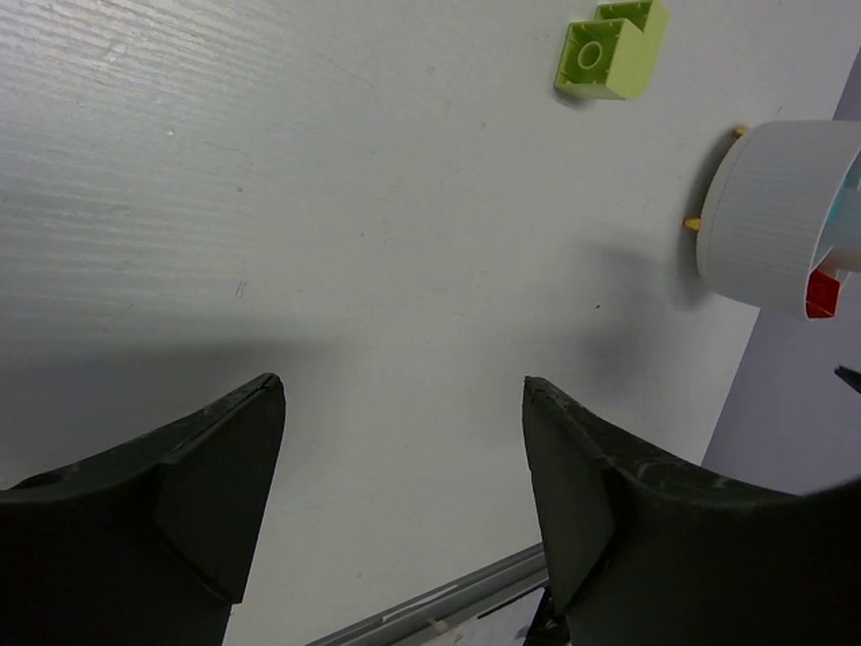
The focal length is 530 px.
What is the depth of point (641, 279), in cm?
40.9
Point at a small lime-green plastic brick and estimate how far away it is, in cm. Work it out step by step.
Location: (611, 50)
Edges: (566, 35), (656, 58)
Span in the image = √((656 - 566)² + (58 - 35)²) = 93 px
True span ≈ 4.8 cm
Depth = focal length · true span / span in the image = 530 · 4.8 / 93 = 27.4 cm
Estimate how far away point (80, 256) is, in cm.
16.3
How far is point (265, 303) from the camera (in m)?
0.210
